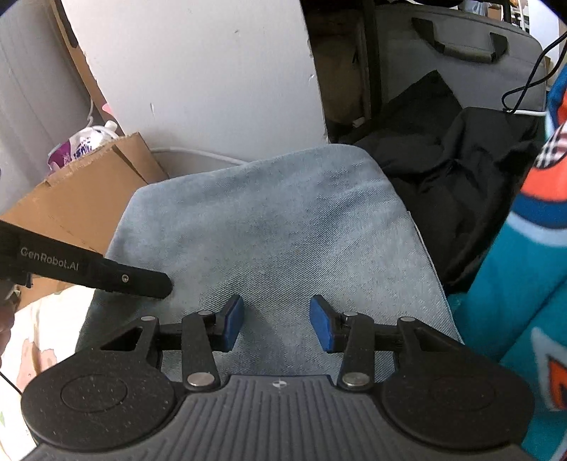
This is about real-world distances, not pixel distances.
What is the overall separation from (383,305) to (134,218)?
18.0cm

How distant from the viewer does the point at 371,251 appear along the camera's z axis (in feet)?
0.44

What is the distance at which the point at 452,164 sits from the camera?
0.25 meters

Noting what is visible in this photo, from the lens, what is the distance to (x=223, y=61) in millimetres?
213

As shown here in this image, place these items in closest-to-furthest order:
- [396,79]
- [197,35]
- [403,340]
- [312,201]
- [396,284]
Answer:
1. [403,340]
2. [396,284]
3. [312,201]
4. [197,35]
5. [396,79]

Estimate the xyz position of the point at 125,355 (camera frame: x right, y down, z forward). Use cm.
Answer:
(-4.3, 3.2, 5.8)

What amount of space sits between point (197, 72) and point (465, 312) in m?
0.32

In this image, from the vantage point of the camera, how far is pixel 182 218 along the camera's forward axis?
167mm

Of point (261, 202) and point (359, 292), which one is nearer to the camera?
point (359, 292)

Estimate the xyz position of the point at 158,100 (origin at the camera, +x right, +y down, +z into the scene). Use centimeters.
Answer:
(-13.5, -15.3, 23.2)

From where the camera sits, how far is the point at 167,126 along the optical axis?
0.26 m

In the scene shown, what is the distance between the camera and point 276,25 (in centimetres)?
18.9

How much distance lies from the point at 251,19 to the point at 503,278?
0.934 ft

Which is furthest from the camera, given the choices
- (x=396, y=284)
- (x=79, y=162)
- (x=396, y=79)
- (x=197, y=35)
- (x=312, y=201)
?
(x=396, y=79)

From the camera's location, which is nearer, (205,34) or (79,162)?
(205,34)

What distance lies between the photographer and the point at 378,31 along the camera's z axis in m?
0.32

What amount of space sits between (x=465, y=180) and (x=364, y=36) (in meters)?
0.26

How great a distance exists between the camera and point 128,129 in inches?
9.79

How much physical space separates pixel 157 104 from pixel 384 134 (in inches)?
11.10

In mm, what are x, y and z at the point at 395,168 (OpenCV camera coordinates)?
(129, -83, 273)

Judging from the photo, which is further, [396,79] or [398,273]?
[396,79]

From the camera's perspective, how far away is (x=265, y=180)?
17.1cm

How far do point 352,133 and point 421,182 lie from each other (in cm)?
12.1
